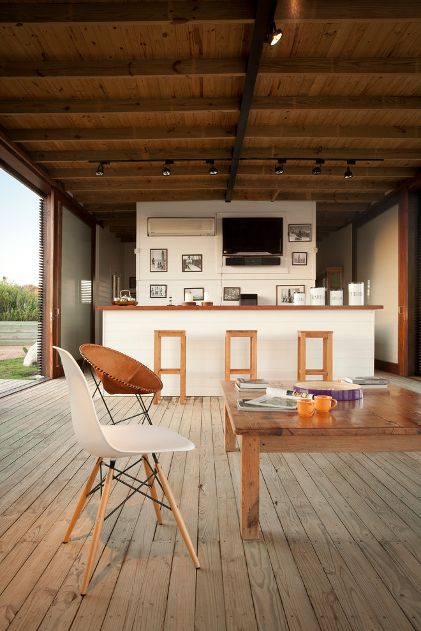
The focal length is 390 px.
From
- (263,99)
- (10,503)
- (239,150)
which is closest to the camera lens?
(10,503)

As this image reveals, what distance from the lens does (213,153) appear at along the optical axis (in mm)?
5402

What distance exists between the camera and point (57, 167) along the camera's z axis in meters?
5.77

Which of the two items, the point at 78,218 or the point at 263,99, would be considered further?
the point at 78,218

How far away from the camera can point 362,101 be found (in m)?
4.20

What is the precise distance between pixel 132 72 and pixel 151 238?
3.67 metres

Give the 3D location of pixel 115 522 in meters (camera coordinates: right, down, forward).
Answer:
(-0.42, 0.91, 1.72)

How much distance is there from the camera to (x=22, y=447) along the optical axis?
2.71 m

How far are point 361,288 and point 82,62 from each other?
12.0 ft

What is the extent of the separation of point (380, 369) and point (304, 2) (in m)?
6.06

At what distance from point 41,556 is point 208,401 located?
2942 millimetres

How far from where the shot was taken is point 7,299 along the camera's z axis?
514 centimetres

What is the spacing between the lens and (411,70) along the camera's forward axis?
3588mm

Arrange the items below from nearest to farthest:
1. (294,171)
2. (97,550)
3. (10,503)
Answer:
(97,550) < (10,503) < (294,171)

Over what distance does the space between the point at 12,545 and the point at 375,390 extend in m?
2.02

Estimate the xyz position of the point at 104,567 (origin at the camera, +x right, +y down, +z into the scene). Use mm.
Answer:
(-379, 901, 1394)

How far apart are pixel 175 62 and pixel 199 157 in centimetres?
185

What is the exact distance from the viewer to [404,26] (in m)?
3.22

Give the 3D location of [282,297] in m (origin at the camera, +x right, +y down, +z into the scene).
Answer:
(1.31, -0.32, 7.05)

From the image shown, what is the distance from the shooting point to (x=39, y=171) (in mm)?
5469

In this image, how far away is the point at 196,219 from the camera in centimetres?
705

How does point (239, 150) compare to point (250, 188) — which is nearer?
point (239, 150)

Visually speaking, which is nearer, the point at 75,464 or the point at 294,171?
the point at 75,464
